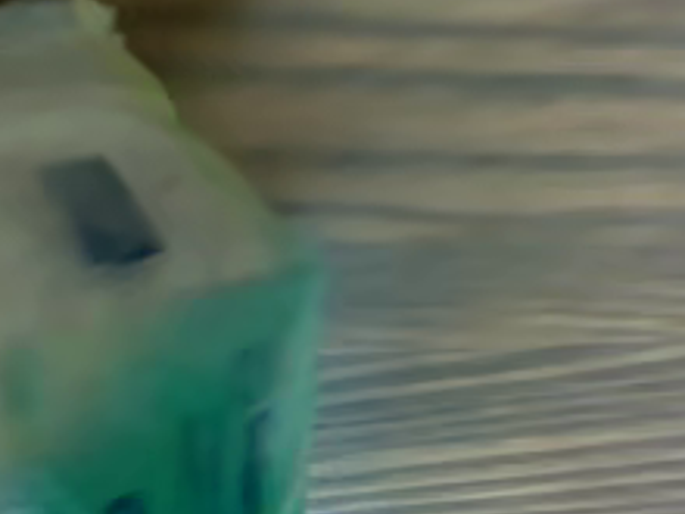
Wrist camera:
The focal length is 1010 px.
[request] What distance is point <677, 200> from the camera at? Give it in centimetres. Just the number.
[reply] 12.3
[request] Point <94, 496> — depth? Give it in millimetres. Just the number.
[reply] 69
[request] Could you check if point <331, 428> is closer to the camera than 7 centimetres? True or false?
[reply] False.
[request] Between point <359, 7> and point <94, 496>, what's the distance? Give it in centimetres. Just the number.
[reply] 5.4
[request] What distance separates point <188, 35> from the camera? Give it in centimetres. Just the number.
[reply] 9.7
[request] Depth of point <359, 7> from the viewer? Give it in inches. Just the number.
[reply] 3.9
